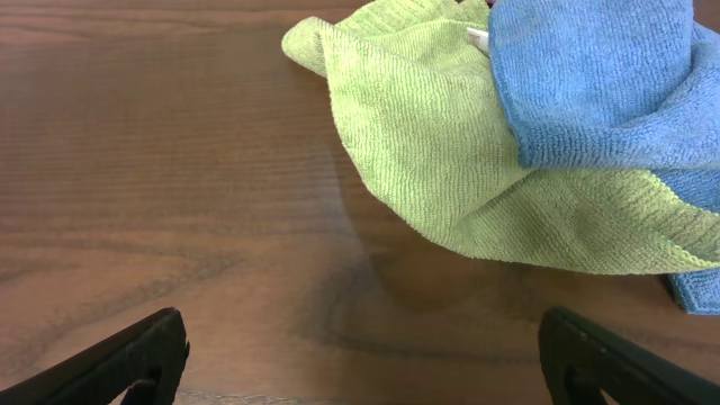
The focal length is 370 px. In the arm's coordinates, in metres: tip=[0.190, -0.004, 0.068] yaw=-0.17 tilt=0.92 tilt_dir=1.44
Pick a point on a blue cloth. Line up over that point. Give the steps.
Blue cloth: pixel (605, 65)
Going straight down, the gripper lands at: (365, 361)
Offset right in the image ≈ 0.114 m
Offset up in the image ≈ 0.123 m
Image right, in the arm's axes = (cos(yaw), sin(yaw)) = (cos(-0.17), sin(-0.17)) = (0.986, -0.169)
Image up, in the arm's axes = (-sin(yaw), cos(yaw)) = (0.169, 0.986)
Move = offset right × image right + offset up × image up = 0.114 × (0.986, -0.169) + 0.123 × (0.169, 0.986) = (0.133, 0.102) m
Target = tip + move = (0.190, -0.004) + (0.133, 0.102) = (0.323, 0.098) m
Distance to move = √(0.133² + 0.102²) = 0.168 m
Lined up before moving (within 0.02 m)? 0.168 ≥ 0.02, so no
